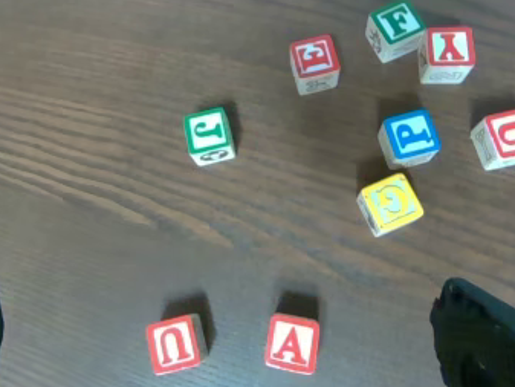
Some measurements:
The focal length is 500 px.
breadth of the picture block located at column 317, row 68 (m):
0.032
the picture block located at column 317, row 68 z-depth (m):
0.354
